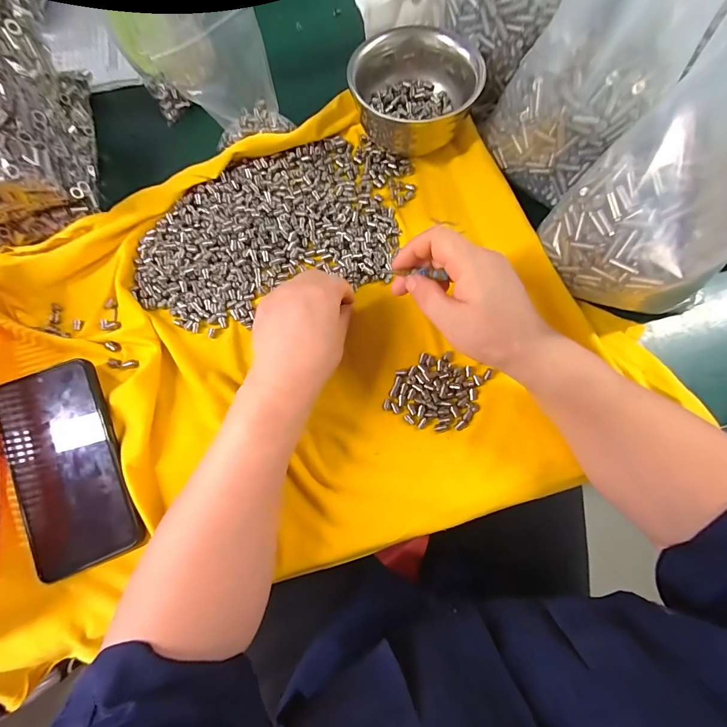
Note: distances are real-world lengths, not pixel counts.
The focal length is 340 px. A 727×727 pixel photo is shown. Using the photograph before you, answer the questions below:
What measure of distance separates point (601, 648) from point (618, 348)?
229 mm

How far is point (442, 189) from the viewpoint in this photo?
0.353 m

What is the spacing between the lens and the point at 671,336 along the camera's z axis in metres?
0.311

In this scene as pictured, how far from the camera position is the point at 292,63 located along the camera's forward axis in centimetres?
41.4

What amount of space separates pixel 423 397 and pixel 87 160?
1.377 feet

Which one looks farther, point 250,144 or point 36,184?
point 250,144

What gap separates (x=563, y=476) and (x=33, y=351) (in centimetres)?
48.9

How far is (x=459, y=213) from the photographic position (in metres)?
0.341

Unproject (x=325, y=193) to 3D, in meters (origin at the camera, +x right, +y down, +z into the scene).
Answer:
(-0.040, -0.177, 0.353)

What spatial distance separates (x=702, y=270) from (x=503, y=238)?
14.5 centimetres

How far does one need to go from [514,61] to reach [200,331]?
0.395 m

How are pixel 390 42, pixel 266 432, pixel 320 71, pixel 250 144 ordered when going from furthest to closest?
pixel 320 71 > pixel 250 144 > pixel 390 42 > pixel 266 432

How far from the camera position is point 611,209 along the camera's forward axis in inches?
9.59

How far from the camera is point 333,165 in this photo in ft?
1.196

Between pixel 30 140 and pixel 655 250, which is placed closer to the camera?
pixel 655 250

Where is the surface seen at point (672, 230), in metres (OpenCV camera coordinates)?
(0.216, -0.093, 0.236)

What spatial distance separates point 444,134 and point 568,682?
1.411 ft

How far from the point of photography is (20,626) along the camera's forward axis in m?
0.261

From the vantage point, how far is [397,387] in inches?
11.78

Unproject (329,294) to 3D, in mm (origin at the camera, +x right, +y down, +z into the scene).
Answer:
(-26, -52, 255)

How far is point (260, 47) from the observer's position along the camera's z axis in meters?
0.401

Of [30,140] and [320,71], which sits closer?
[30,140]

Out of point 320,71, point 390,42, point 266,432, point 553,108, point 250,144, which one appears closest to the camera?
point 266,432
